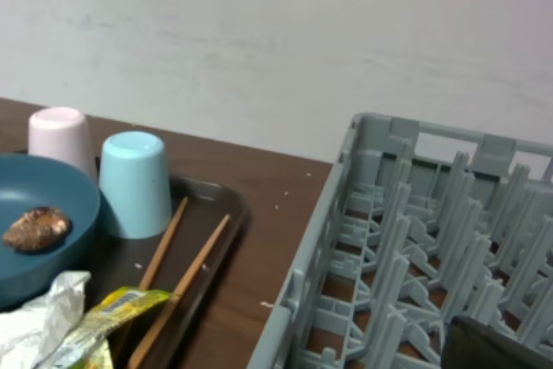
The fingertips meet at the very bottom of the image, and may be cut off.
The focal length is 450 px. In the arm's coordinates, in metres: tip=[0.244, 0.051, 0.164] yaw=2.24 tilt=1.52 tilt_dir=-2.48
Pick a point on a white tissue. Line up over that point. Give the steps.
White tissue: at (25, 332)
Where the gripper would land: below the picture
Gap right in the picture ≈ -0.111 m
Gap up in the picture ≈ 0.129 m
Picture right, in the arm's axes = (cos(yaw), sin(yaw)) = (cos(2.24), sin(2.24)) = (-0.620, 0.784)
Picture up, in the arm's axes = (-sin(yaw), cos(yaw)) = (-0.784, -0.620)
Move = gap right * picture right + gap up * picture up = -0.111 * (-0.620, 0.784) + 0.129 * (-0.784, -0.620) = (-0.032, -0.167) m
New position = tip + move = (0.244, 0.051) + (-0.032, -0.167) = (0.212, -0.116) m
Length of the move = sqrt((-0.032)^2 + (-0.167)^2) = 0.170 m
Lined up already (within 0.02 m)? 0.170 >= 0.02, so no
